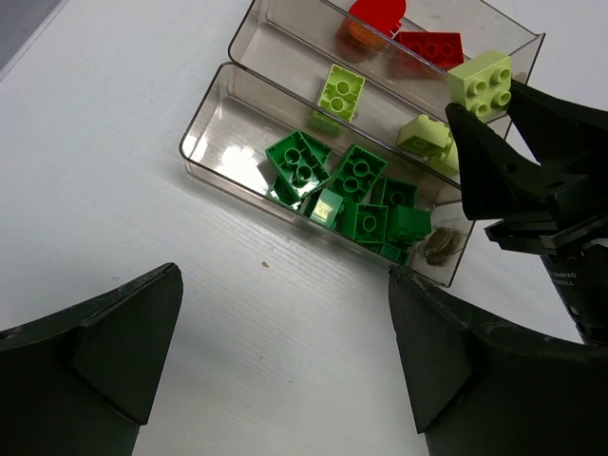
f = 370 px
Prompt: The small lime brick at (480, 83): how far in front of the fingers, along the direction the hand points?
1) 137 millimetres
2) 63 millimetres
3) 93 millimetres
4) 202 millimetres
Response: 1) 137 millimetres

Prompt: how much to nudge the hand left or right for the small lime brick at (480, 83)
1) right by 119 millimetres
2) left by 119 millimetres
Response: 1) right by 119 millimetres

